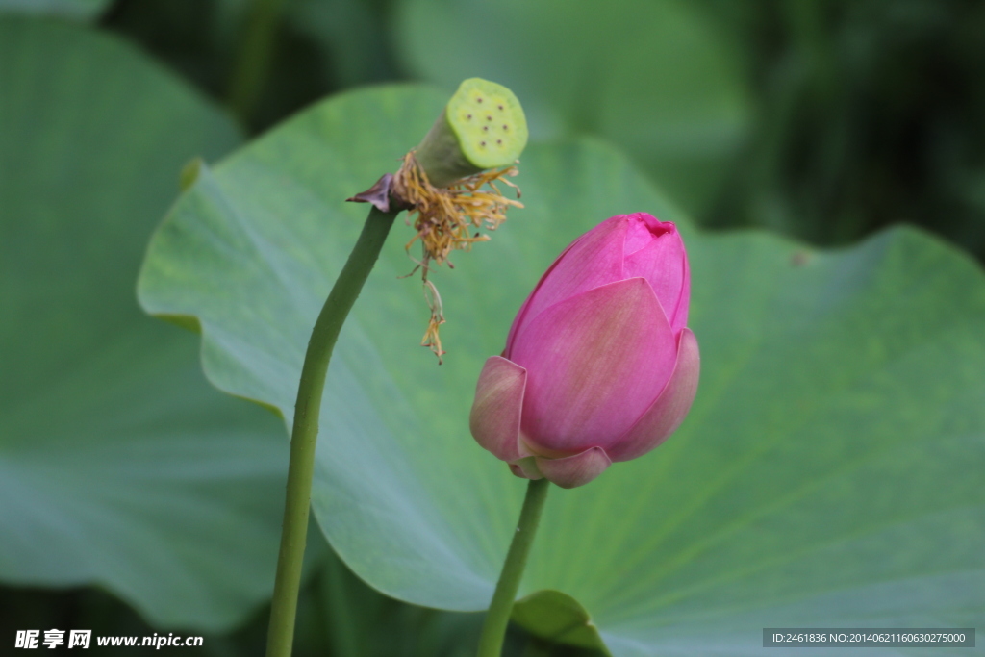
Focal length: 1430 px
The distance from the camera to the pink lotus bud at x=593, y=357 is 0.498 m.
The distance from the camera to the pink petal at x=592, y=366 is 0.498 m.
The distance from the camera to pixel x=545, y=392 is 0.502 m.
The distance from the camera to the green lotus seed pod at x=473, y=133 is 0.433 m.
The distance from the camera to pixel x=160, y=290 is 0.664 m.
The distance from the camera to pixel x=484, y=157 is 0.430 m.
